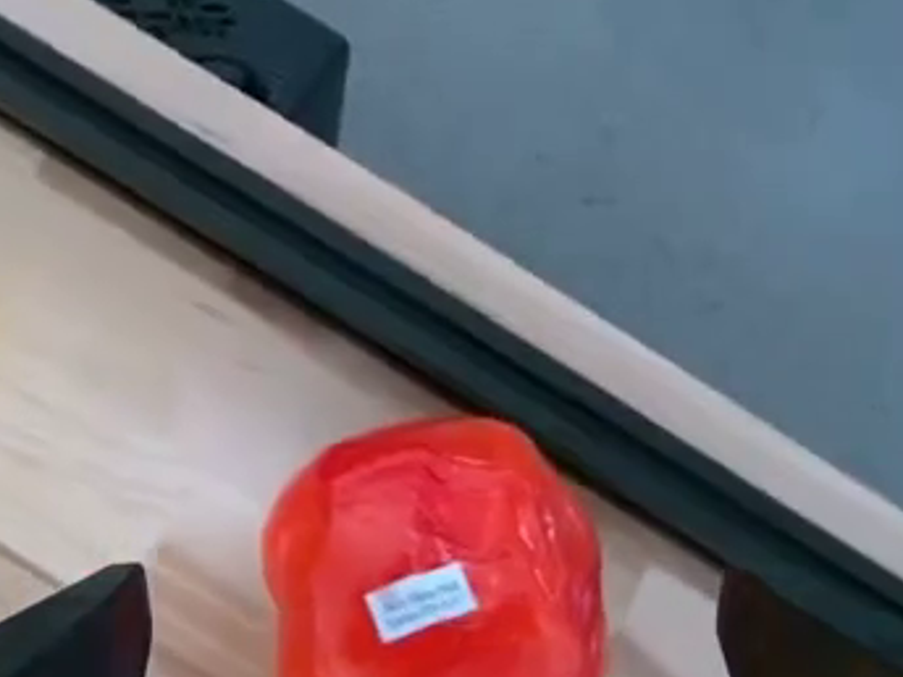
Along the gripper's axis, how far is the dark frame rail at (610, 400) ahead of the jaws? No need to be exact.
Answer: 5 inches
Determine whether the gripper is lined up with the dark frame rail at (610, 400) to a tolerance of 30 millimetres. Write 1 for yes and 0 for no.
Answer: 0
